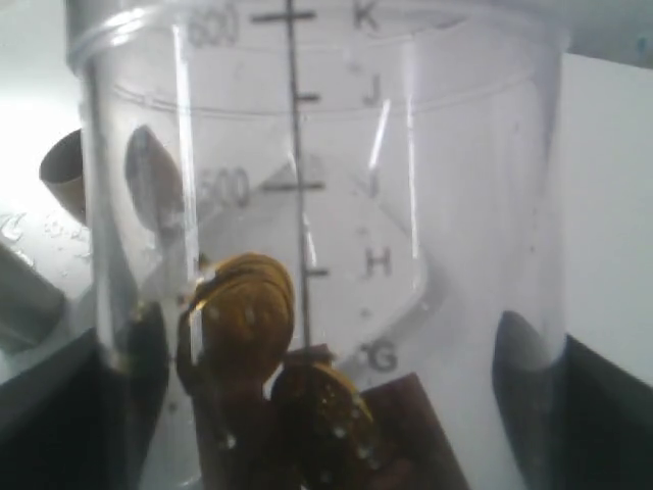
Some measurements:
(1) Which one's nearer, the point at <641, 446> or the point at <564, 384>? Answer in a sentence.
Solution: Of the point at <641, 446> and the point at <564, 384>, nearest the camera position is the point at <641, 446>.
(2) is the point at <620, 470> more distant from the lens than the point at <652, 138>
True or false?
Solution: false
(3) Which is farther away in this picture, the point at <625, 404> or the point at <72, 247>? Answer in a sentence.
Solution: Of the point at <625, 404> and the point at <72, 247>, the more distant from the viewpoint is the point at <72, 247>.
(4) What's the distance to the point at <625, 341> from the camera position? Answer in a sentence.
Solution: The camera is separated from the point at <625, 341> by 0.291 m.
